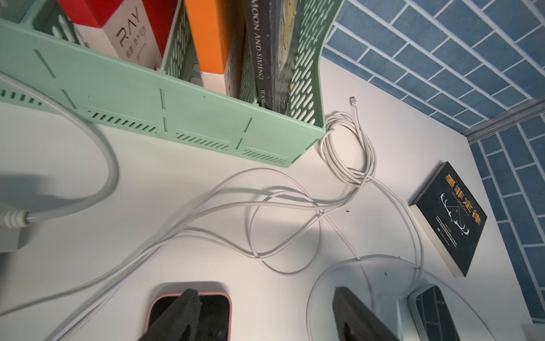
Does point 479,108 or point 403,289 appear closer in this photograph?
point 403,289

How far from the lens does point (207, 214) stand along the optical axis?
0.701 ft

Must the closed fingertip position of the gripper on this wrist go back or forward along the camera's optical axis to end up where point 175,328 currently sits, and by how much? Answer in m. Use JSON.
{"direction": "back", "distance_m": 0.025}

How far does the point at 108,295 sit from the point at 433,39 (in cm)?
65.8

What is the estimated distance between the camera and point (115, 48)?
0.14m

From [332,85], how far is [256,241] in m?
0.34

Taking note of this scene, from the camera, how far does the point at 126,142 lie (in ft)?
0.67

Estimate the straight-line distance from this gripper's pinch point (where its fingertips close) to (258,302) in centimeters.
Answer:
13.2

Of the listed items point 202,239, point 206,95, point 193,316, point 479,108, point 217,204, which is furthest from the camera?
point 479,108

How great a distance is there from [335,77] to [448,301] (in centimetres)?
43.9

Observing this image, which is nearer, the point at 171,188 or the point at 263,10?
the point at 263,10

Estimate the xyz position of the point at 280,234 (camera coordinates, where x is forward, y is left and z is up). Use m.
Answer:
(0.241, -0.017, -0.065)

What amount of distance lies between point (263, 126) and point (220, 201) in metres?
0.10

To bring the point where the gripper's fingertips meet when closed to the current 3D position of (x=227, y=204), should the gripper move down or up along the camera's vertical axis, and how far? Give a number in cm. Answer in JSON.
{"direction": "up", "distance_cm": 2.3}

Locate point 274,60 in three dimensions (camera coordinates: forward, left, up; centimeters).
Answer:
(14.2, -0.5, 8.3)

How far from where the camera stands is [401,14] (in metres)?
0.37

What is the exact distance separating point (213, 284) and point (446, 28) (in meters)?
0.60

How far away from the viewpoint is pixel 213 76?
0.535ft

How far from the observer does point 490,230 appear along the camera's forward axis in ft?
1.51

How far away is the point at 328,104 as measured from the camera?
36.6cm

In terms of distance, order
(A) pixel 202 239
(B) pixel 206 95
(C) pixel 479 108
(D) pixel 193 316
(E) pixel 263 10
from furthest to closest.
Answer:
(C) pixel 479 108, (A) pixel 202 239, (B) pixel 206 95, (E) pixel 263 10, (D) pixel 193 316

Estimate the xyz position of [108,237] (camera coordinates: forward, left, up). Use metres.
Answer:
(0.173, 0.144, -0.049)

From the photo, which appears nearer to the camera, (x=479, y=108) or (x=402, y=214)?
(x=402, y=214)

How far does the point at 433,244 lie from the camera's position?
353 millimetres

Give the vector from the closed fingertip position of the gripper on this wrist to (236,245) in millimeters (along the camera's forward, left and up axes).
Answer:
(120, 35, -20)

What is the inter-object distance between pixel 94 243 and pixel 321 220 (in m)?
0.25

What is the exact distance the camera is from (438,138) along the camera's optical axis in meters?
0.51
